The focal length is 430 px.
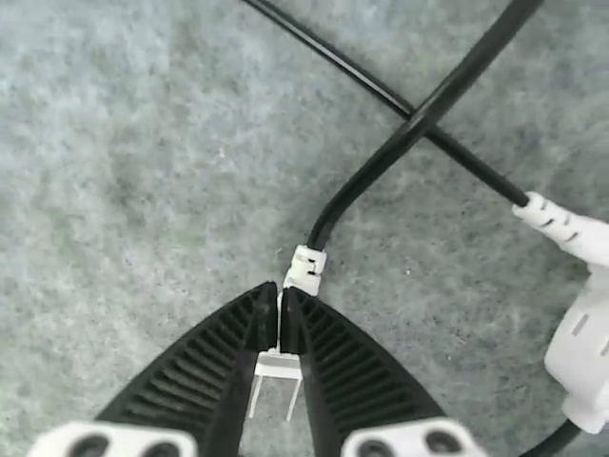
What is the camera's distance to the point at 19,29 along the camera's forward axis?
11.6 cm

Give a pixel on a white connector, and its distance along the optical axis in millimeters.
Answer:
(582, 319), 130 millimeters

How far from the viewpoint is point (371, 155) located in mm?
126

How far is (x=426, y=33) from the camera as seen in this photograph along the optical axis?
4.56 inches

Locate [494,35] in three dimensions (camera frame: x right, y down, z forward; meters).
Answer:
(0.050, -0.048, 0.111)

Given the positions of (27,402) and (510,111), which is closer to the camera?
(510,111)

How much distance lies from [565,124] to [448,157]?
0.106 feet

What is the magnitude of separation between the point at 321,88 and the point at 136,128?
54mm

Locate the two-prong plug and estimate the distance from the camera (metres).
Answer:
(277, 363), 0.130 metres

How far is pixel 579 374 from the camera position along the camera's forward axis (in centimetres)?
12.3

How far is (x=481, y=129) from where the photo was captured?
122mm

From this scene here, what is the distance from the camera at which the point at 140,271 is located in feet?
0.45

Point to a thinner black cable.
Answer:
[333, 57]

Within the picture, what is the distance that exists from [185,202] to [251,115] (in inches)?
1.30

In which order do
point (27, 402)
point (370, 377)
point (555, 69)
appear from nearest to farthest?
point (370, 377) → point (555, 69) → point (27, 402)

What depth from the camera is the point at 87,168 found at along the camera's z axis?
127mm

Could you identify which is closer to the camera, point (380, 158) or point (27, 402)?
point (380, 158)

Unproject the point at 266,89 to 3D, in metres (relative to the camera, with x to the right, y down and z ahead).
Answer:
(-0.009, -0.038, 0.121)

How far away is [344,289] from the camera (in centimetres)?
13.8

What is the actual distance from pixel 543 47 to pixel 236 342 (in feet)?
0.36
